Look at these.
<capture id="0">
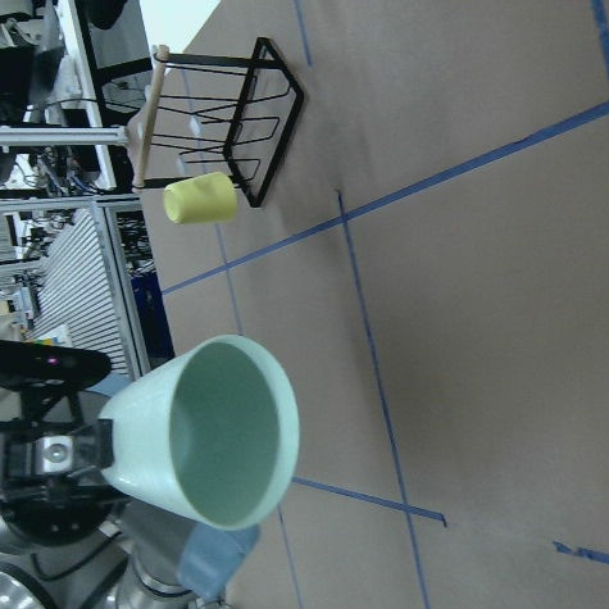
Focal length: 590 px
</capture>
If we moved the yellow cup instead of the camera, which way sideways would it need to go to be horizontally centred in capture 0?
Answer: right
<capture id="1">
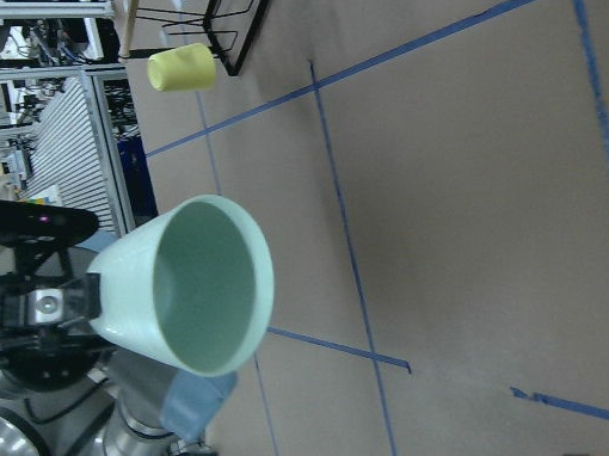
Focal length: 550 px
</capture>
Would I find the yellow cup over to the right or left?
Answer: left
